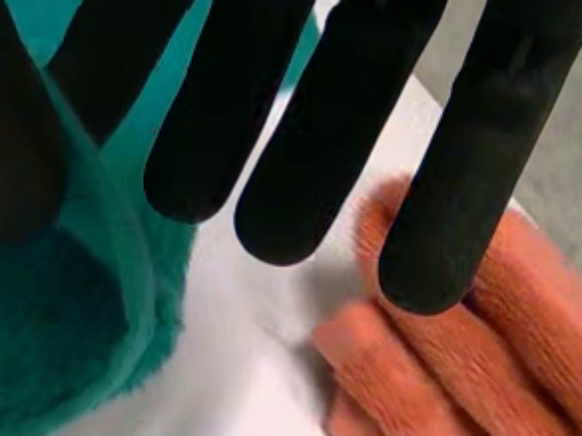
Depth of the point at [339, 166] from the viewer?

That's 134 mm.

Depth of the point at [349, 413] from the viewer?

That's 254 mm.

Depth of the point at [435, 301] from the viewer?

That's 124 mm.

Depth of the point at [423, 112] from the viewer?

That's 575 mm.

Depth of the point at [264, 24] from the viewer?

That's 136 mm.

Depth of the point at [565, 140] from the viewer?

That's 621 mm.

